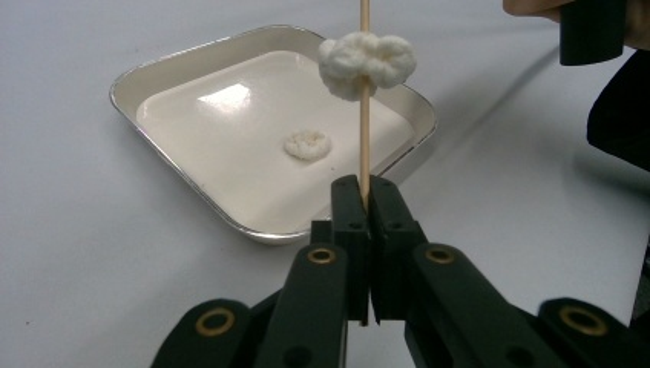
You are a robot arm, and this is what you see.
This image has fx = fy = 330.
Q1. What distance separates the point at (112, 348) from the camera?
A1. 0.119 metres.

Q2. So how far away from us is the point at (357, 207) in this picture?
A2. 0.087 metres.

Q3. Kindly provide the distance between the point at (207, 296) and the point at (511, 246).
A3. 0.151 metres.

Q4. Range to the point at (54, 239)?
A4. 0.141 metres.

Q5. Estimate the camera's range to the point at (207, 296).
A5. 0.135 metres.

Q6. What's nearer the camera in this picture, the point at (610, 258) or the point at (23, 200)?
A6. The point at (23, 200).

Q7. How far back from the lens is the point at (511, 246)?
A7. 0.173 metres.

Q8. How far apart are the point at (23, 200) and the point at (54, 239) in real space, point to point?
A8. 0.030 metres.

